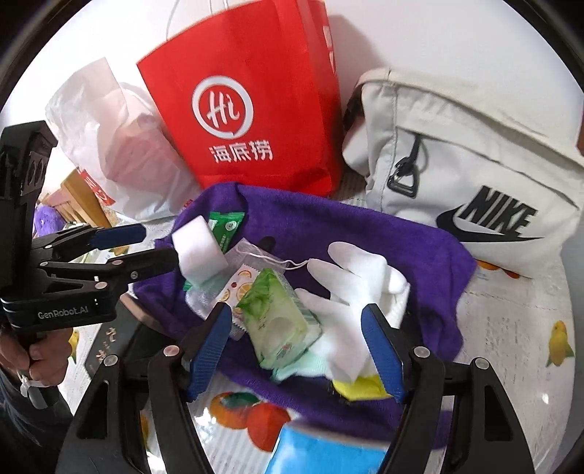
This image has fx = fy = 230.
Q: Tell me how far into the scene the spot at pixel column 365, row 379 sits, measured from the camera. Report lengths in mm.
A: 135
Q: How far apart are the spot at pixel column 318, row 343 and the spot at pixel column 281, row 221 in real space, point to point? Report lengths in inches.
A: 7
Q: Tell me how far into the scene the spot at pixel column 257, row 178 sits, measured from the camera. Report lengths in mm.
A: 296
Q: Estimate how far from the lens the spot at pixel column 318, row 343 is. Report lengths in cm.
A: 15
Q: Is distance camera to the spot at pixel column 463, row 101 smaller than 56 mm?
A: no
